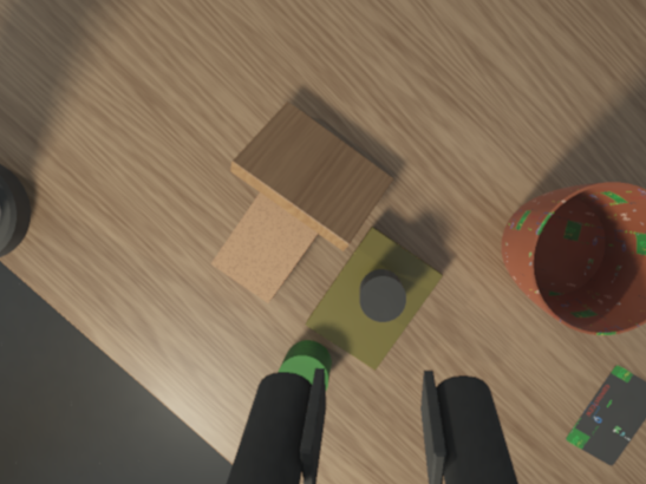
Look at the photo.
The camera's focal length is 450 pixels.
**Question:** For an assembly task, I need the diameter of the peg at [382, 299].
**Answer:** 0.037 metres

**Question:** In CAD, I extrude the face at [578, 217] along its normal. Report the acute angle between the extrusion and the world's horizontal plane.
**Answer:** 90 deg

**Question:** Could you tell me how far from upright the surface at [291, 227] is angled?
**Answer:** 90 deg

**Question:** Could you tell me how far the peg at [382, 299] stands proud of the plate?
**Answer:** 0.034 metres

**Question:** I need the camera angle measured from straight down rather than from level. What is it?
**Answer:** 8 deg

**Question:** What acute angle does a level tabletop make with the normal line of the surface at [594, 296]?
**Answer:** 7 deg

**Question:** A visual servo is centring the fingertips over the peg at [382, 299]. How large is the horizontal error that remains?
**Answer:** 0.040 metres

